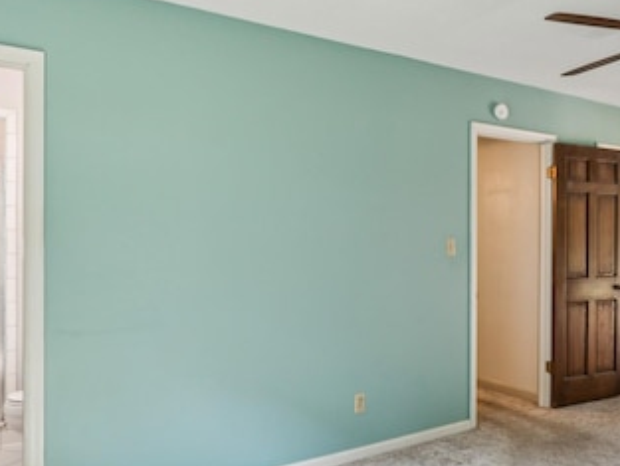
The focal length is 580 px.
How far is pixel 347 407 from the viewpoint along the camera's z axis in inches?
137

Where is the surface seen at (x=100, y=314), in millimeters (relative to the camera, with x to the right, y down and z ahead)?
(-944, 386, 2918)

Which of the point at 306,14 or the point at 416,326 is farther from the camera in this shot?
the point at 416,326

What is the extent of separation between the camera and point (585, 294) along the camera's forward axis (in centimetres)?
436

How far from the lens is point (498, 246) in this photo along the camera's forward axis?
4857mm

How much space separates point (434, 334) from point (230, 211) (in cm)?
160

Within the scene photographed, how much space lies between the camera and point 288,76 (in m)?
3.39

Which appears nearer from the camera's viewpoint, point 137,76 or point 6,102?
point 137,76

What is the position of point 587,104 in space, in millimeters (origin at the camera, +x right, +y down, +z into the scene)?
(2349, -1094, 4589)

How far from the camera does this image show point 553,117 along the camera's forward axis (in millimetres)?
4386

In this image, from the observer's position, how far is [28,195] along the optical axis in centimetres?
283

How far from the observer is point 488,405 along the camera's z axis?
4.47 meters

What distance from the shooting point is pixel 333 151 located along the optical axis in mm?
3489

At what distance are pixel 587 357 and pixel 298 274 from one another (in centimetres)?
266

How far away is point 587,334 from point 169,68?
11.8 feet

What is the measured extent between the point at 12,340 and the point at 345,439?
8.81 feet

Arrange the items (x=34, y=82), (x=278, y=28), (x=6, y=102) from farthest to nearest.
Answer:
(x=6, y=102), (x=278, y=28), (x=34, y=82)

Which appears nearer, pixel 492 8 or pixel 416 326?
pixel 492 8

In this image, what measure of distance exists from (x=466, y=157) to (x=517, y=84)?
80 centimetres

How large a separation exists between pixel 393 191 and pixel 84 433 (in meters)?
2.12

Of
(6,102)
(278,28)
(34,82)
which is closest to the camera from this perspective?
(34,82)

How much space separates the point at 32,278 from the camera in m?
2.82

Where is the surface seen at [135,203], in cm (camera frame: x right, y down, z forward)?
(-81, -14, 301)
